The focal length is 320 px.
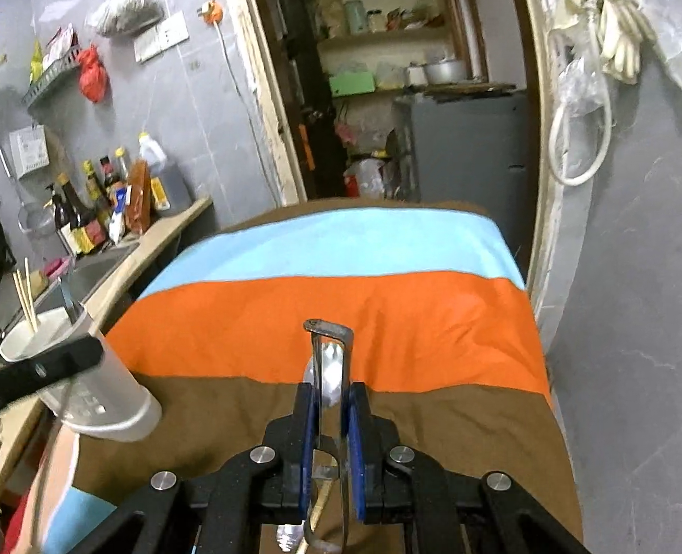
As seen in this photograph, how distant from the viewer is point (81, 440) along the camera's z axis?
227 millimetres

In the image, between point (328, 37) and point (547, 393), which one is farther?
point (328, 37)

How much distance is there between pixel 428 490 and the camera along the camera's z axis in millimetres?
61

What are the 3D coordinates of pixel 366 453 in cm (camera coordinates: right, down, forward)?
(0.7, 4.8, 7.8)

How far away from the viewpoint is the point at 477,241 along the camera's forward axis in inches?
15.96

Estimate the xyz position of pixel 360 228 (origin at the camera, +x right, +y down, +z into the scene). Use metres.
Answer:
(0.028, -0.070, 0.453)

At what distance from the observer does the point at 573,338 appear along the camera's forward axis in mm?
818

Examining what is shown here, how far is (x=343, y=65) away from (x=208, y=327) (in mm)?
1969

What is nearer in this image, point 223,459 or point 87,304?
point 223,459

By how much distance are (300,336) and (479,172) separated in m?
1.04

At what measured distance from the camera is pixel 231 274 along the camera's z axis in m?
0.42

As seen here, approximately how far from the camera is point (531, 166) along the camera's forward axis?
2.550ft

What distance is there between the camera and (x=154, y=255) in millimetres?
616

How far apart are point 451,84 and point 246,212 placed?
38.72 inches

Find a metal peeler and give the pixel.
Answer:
(329, 354)

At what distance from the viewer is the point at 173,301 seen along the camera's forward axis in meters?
0.40

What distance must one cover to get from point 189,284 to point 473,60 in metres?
1.88

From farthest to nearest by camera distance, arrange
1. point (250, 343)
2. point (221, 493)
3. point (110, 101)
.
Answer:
point (110, 101)
point (250, 343)
point (221, 493)

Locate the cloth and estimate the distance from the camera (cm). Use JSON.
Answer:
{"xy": [376, 313], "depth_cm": 32.0}
